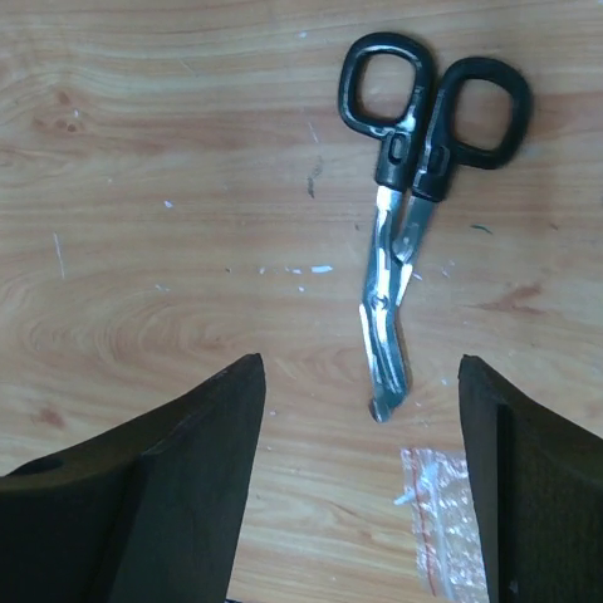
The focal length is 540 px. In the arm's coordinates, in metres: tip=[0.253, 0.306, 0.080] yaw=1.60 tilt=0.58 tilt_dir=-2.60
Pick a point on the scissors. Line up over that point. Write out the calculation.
Scissors: at (421, 150)
Spot straight below the gripper: (417, 292)
Gap right in the picture ≈ 0.003 m
Gap up in the picture ≈ 0.053 m
Picture right, in the arm's axes = (cos(yaw), sin(yaw)) = (cos(1.60), sin(1.60)) = (-0.029, 1.000)
Picture up, in the arm's axes = (-sin(yaw), cos(yaw)) = (-1.000, -0.029)
Move = gap right × picture right + gap up × picture up = 0.003 × (-0.029, 1.000) + 0.053 × (-1.000, -0.029) = (-0.053, 0.001) m
Goal = tip + move = (0.253, 0.306) + (-0.053, 0.001) = (0.200, 0.307) m
Distance to move = √((-0.053)² + 0.001²) = 0.053 m
Lined up before moving (within 0.02 m)? 0.053 ≥ 0.02, so no
